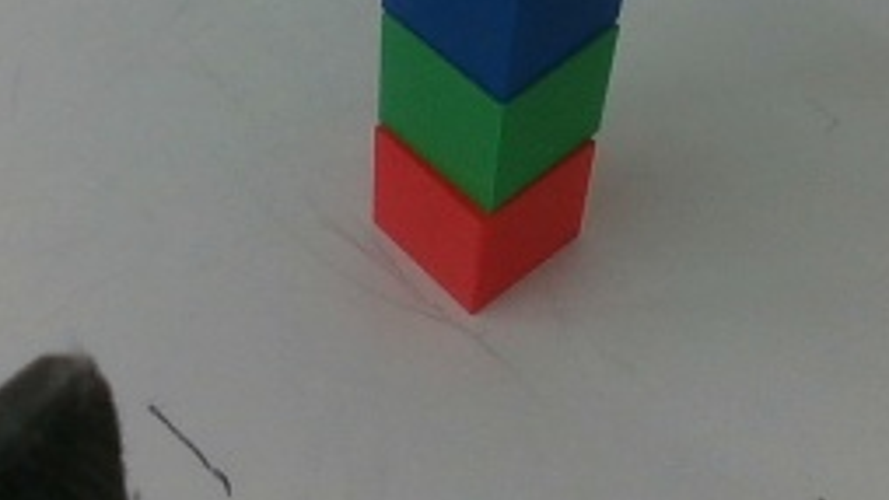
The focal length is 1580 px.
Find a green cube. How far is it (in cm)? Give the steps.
Location: (491, 141)
Edge pixels: (378, 109), (599, 119)
Apparent size = √((599 − 378)² + (119 − 109)²) = 221 px
Actual size ≈ 6.7 cm
Distance from the camera = focal length × actual size / apparent size = 1580 × 6.7 / 221 = 47.9 cm
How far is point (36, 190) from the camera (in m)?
0.520
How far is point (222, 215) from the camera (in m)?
0.521
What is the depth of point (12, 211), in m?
0.514
